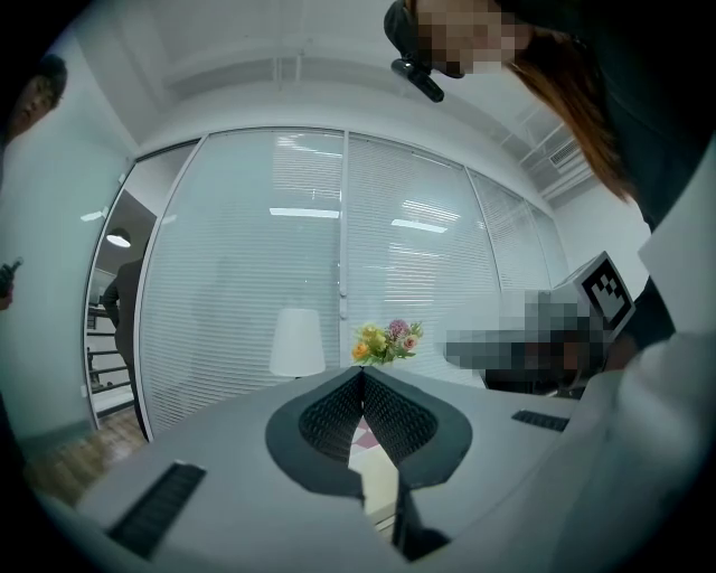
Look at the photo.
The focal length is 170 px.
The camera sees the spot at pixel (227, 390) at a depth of 0.561m.
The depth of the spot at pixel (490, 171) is 1.360m.
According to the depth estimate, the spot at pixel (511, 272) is 1.065m from the camera.
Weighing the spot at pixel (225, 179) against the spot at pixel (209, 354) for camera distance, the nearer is the spot at pixel (209, 354).
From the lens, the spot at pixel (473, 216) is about 1.086m away.
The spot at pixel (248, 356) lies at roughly 0.616m from the camera.
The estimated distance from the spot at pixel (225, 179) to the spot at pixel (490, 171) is 2.403m.
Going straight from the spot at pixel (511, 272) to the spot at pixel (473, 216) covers 0.540m.
